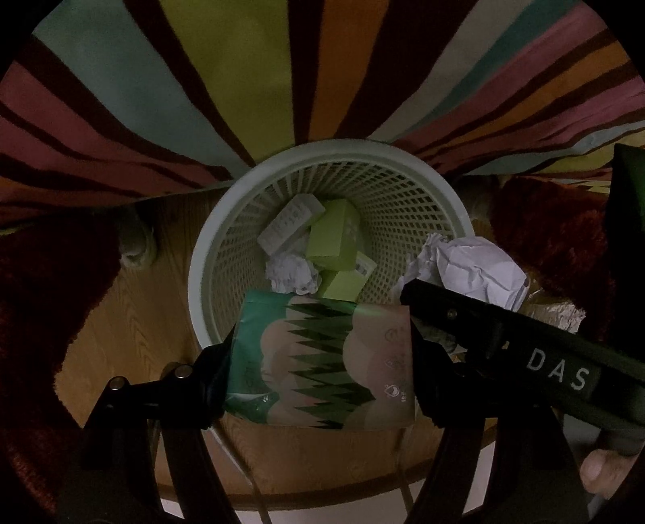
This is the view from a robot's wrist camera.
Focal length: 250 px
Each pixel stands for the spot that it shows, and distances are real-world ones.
- Please compute the straight-line distance between point (135, 269) and point (498, 274). No need to be exact.
- The 3D distance between point (135, 269) and point (498, 274) comes to 19 inches.
- What's the depth of point (498, 274) in this frame? No need to be exact.
- Point (498, 274) sits 4 inches from the camera.
- Find which of point (135, 269) and point (401, 262) lies farther from the camera.
- Of point (135, 269) and point (401, 262), the one farther from the camera is point (135, 269).
